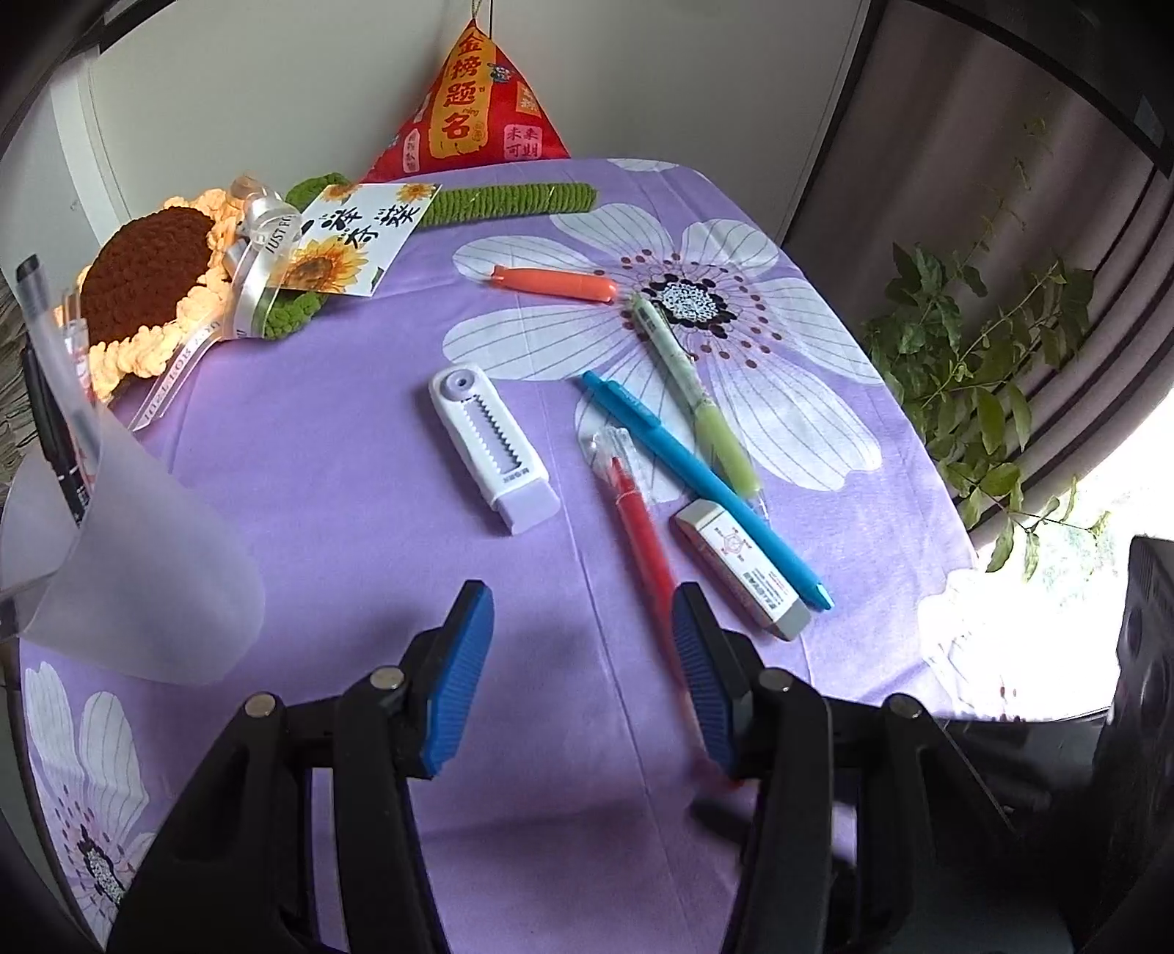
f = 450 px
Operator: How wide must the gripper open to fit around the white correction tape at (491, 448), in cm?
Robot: It measures about 2.5 centimetres.
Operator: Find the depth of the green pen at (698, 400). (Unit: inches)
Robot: Estimated at 7.6 inches.
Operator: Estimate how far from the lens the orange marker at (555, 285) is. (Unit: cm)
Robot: Roughly 22.3 centimetres from the viewpoint.
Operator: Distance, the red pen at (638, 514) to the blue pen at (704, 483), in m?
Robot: Looks like 0.030 metres.
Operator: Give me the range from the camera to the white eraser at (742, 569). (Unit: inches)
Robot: Roughly 6.1 inches from the viewpoint.
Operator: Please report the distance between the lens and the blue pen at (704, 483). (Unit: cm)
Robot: The blue pen at (704, 483) sits about 17.4 centimetres away.
